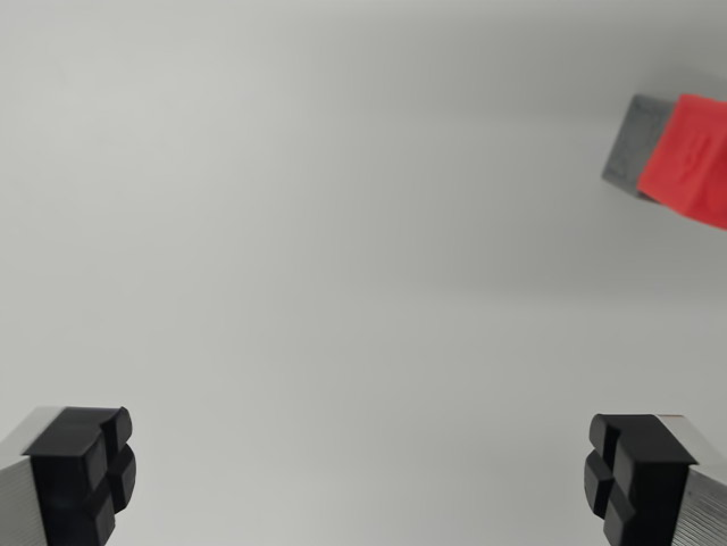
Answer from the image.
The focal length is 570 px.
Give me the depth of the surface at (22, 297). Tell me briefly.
40.3 cm, roughly.

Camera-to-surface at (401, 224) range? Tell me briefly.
It's 38.7 cm away.

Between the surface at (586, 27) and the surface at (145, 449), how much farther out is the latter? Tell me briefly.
Around 10.3 cm, I think.

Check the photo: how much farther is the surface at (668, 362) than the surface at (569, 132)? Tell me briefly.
5.8 cm, approximately.

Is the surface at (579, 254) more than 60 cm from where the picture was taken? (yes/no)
no

